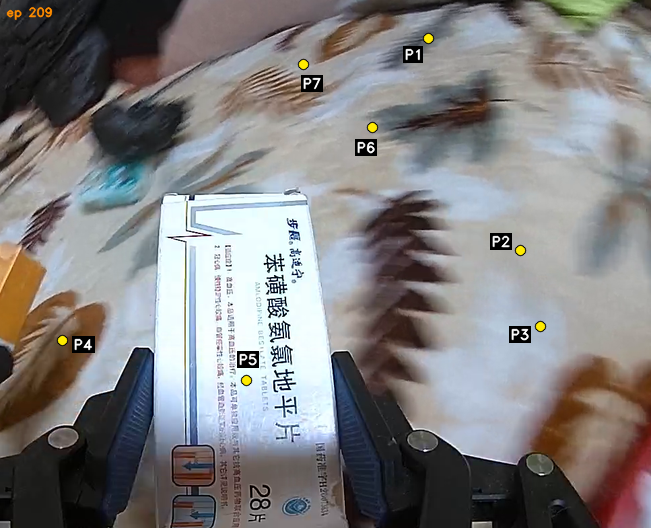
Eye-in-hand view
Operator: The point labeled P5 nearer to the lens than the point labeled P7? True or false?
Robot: True.
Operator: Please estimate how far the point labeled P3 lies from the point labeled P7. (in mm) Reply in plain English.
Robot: Close to 419 millimetres.
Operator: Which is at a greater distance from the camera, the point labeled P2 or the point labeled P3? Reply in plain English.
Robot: That would be the point labeled P2.
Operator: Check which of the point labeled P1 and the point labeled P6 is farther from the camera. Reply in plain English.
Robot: The point labeled P1, it's more distant.
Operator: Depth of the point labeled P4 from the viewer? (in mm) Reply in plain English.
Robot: Estimated at 260 millimetres.
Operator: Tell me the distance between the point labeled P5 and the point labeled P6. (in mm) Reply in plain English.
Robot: Around 283 millimetres.
